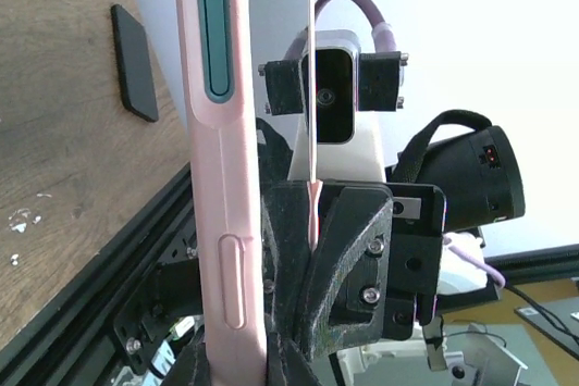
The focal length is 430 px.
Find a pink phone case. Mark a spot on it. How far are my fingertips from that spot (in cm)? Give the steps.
Where the fingertips would meet: at (237, 367), depth ≈ 9.5 cm
Pink phone case: at (220, 124), depth ≈ 7.3 cm
Ahead = object depth - fingertip depth = 7.3 - 9.5 = -2.2 cm
Right of the fingertips ≈ -0.3 cm
Down from the fingertips ≈ -5.0 cm
Distance = sqrt(ahead^2 + right^2 + down^2) = sqrt((-2.2)^2 + (-0.3)^2 + (-5.0)^2) = 5.5 cm
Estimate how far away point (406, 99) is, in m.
0.641
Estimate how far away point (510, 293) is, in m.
0.738
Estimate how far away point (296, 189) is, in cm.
13.9
